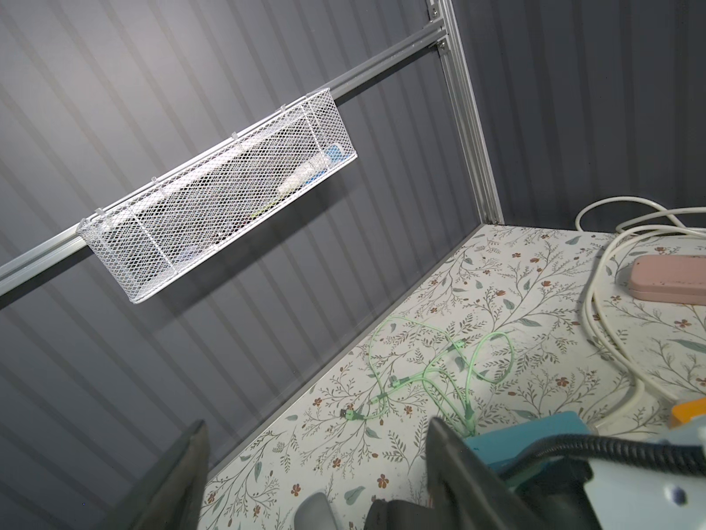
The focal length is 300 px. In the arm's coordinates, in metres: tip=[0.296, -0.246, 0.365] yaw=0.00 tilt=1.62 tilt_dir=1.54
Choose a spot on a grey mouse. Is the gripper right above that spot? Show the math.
Grey mouse: pixel (316, 512)
Going straight down, the gripper lands: below the image
Gap right in the image ≈ -0.164 m
Gap up in the image ≈ 0.177 m
Image right, in the arm's axes = (cos(yaw), sin(yaw)) = (cos(0.00), sin(0.00)) = (1.000, 0.000)
Image up, in the arm's axes = (-sin(yaw), cos(yaw)) = (0.000, 1.000)
Move = gap right · image right + gap up · image up = -0.164 · (1.000, 0.000) + 0.177 · (0.000, 1.000) = (-0.164, 0.177) m
Target = tip + move = (0.296, -0.246) + (-0.164, 0.177) = (0.132, -0.069) m
Length of the move = √((-0.164)² + 0.177²) = 0.241 m
Lined up (within 0.02 m)? 0.241 ≥ 0.02, so no
